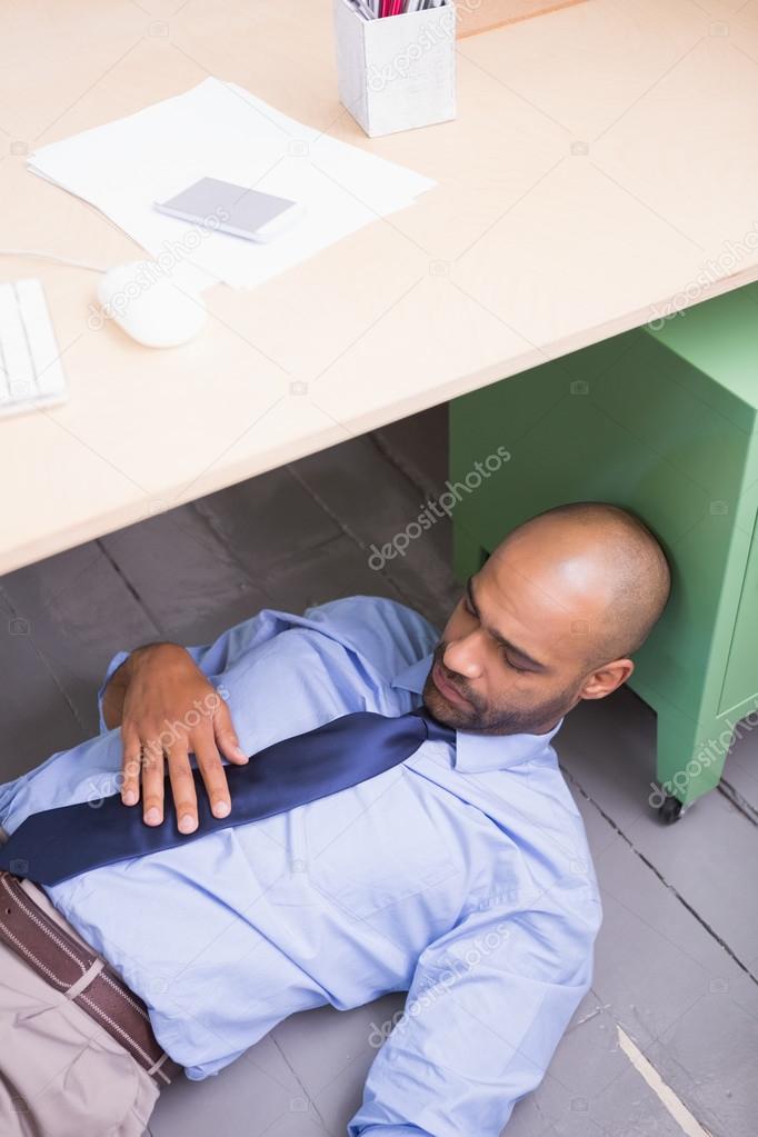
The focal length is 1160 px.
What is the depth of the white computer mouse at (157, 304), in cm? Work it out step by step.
Opposite edges: (99, 304), (204, 304)
Real span across the view ~ 9.5 cm
Span in pixels = 204 - 99 = 105 px
Distance from the camera = focal length * real span / span in pixels = 1160 * 9.5 / 105 = 105.0 cm
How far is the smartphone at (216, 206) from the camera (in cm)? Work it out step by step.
Opposite edges: (155, 207), (295, 203)
Real span across the view ~ 14.6 cm
Span in pixels = sqrt((295 - 155)**2 + (207 - 203)**2) = 140 px
Distance from the camera = focal length * real span / span in pixels = 1160 * 14.6 / 140 = 121.0 cm
